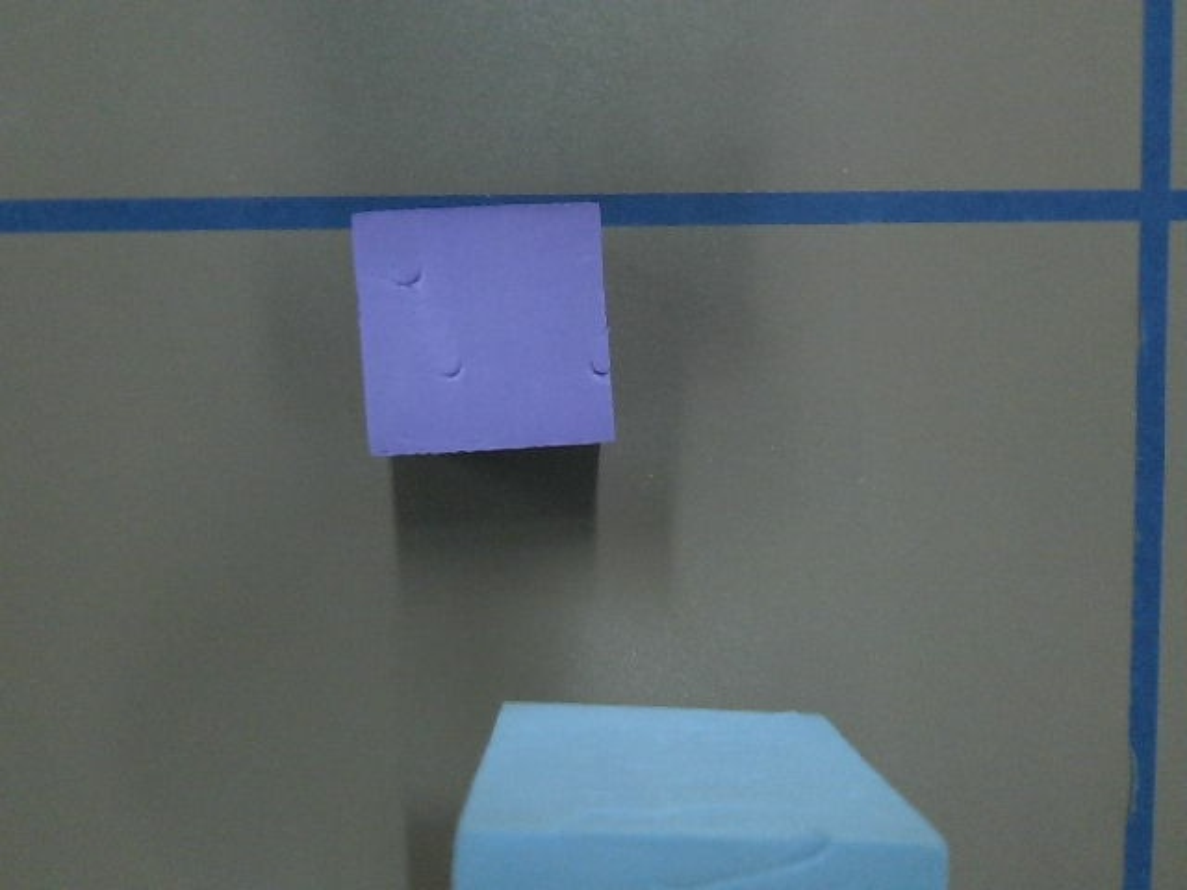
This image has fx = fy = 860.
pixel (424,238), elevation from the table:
5.9 cm
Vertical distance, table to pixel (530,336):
6.0 cm
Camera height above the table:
27.4 cm
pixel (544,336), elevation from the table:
6.0 cm
